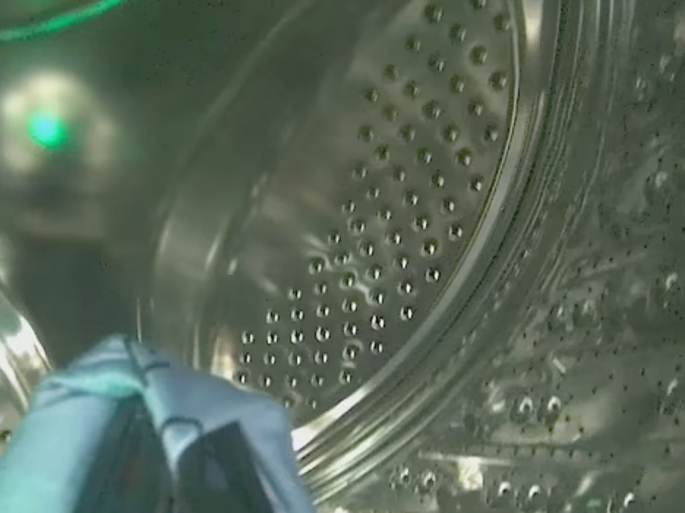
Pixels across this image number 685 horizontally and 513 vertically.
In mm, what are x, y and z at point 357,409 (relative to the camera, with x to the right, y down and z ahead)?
(6, 73, 351)

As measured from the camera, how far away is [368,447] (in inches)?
13.90

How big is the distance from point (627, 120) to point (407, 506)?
0.600 feet

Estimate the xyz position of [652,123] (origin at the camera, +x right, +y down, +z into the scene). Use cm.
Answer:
(11.3, -5.0, 29.8)

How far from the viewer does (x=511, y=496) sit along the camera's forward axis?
0.30 m

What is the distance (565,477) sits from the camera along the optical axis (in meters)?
0.29

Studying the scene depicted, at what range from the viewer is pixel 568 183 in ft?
1.06

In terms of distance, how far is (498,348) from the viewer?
1.109ft

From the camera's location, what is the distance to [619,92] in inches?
12.02

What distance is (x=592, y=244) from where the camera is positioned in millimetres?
317

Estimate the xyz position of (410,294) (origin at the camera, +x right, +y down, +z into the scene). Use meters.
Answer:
(0.028, 0.017, 0.333)

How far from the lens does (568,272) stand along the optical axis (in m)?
0.32

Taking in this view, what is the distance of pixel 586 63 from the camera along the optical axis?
12.11 inches
